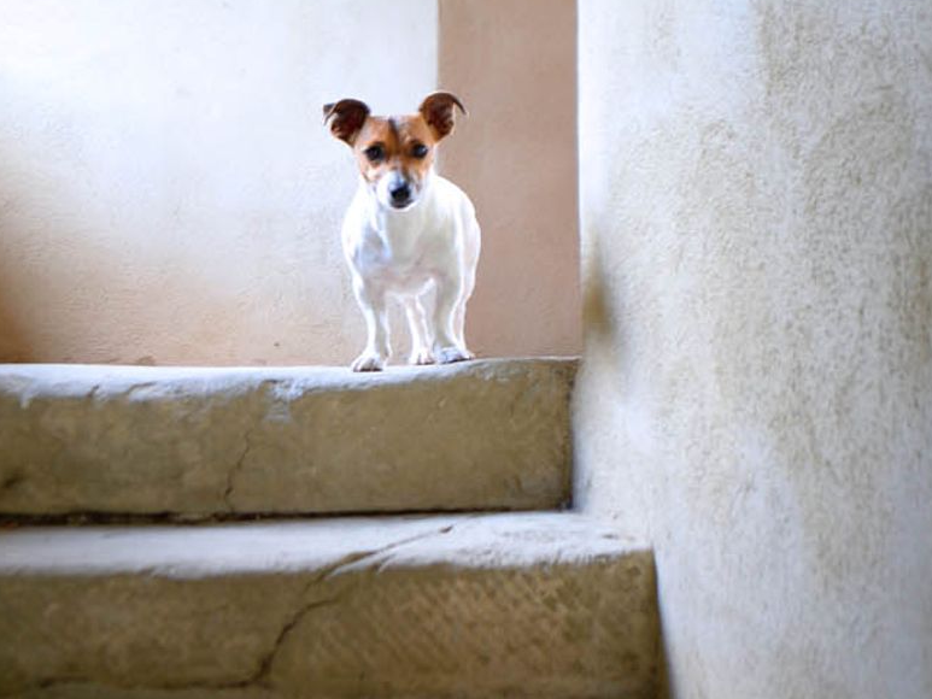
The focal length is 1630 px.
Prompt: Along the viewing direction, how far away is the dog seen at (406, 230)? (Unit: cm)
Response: That's 214.7cm.

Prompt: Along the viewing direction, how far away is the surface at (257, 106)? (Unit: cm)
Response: That's 317.7cm.

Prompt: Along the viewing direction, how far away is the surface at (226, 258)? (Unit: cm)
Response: That's 315.8cm.

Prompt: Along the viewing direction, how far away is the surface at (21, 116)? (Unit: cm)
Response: That's 314.6cm.

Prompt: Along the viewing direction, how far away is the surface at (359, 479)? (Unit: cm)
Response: That's 175.2cm.

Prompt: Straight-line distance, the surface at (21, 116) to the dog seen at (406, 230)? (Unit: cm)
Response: My estimate is 122.5cm.

